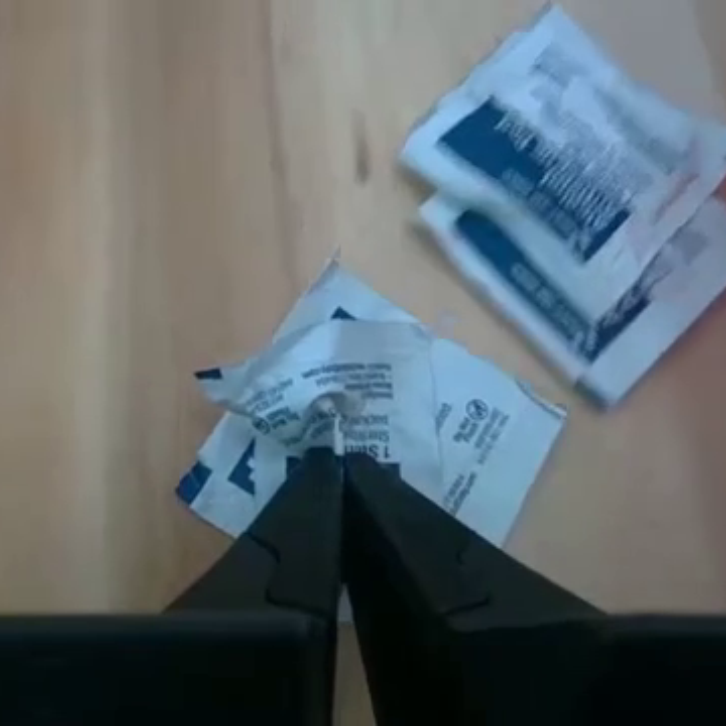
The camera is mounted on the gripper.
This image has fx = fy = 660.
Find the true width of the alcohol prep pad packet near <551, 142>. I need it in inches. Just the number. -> 2.0
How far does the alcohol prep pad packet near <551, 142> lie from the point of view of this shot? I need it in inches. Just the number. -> 5.1
